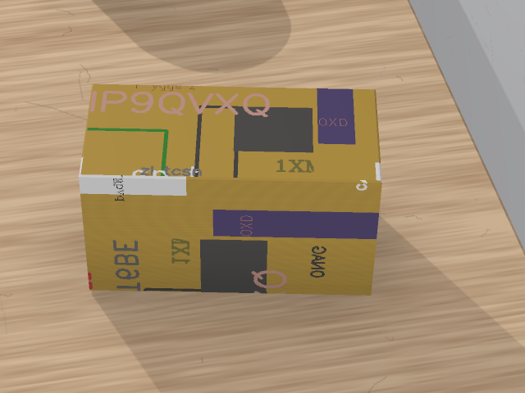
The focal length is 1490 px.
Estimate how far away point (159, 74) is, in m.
0.788
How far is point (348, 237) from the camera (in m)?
0.649
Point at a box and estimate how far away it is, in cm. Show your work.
Position in the image: (230, 189)
Opposite edges: (79, 186), (380, 192)
Size in the image = sqrt((380 - 79)**2 + (192 - 186)**2) = 301 px
Physical size ~ 12.7 cm
Depth = focal length * physical size / size in the image = 1490 * 12.7 / 301 = 62.9 cm
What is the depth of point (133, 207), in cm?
63.8
